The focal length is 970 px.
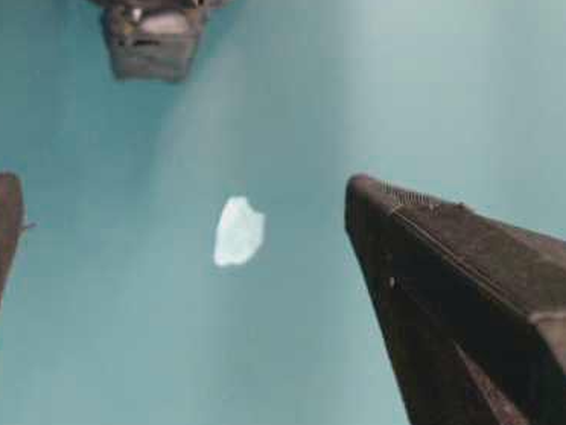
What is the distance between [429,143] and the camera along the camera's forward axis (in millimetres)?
270

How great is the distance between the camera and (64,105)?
10.20 inches

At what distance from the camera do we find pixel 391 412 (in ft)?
0.847

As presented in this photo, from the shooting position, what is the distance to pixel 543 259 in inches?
4.61

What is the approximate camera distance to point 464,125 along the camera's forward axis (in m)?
0.272

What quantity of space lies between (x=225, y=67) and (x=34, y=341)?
0.090 meters

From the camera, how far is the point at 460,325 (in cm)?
12.1

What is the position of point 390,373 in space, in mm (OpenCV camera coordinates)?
(28, 42, 260)

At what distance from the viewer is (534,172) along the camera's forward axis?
0.892 ft

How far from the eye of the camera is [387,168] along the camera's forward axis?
0.267 metres

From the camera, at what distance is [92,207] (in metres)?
0.256

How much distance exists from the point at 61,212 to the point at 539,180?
0.428 feet

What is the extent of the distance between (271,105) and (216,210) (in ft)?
0.108

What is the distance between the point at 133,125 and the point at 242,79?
0.108 ft

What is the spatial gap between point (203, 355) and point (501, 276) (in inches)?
5.99

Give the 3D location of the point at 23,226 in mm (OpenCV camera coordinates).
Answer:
(-68, 4, 252)

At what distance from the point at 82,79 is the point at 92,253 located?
48 mm

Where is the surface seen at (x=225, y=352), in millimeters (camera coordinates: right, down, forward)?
(-15, 36, 255)
